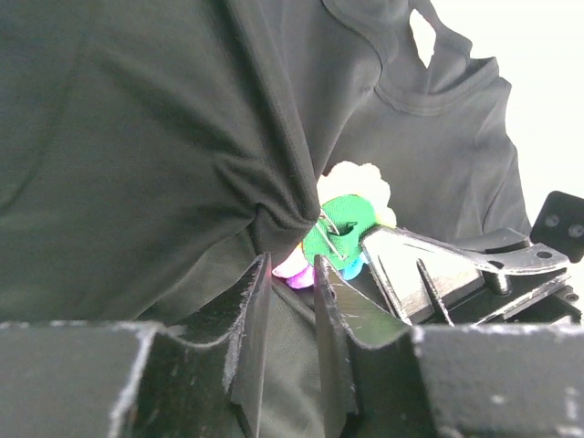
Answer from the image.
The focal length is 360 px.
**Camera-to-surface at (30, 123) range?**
10.1 centimeters.

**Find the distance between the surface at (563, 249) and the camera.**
22.3 centimeters.

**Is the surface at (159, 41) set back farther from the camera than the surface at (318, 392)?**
No.

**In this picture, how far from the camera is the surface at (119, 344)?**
3.3 centimeters.

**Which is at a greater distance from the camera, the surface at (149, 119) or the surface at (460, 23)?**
The surface at (460, 23).

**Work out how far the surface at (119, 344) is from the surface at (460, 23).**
30.0 centimeters.

